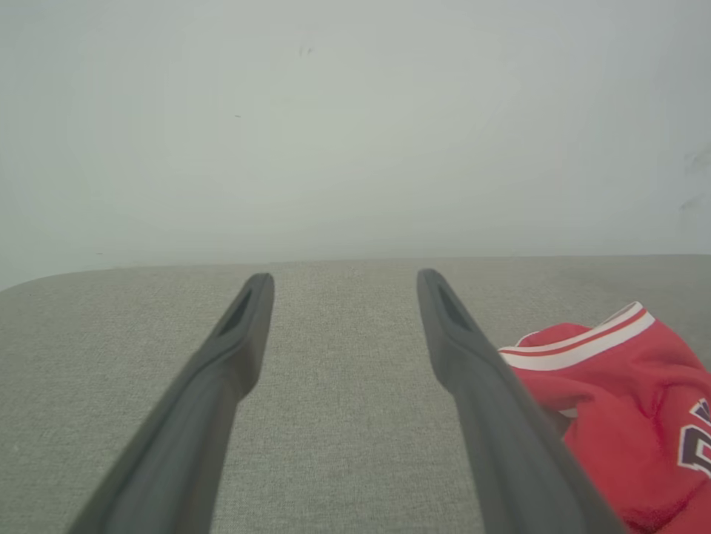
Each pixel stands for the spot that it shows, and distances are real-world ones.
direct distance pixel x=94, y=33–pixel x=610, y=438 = 703 millimetres
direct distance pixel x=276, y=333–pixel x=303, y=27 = 424 millimetres
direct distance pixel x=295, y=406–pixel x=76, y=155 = 553 millimetres
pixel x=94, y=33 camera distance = 473 millimetres
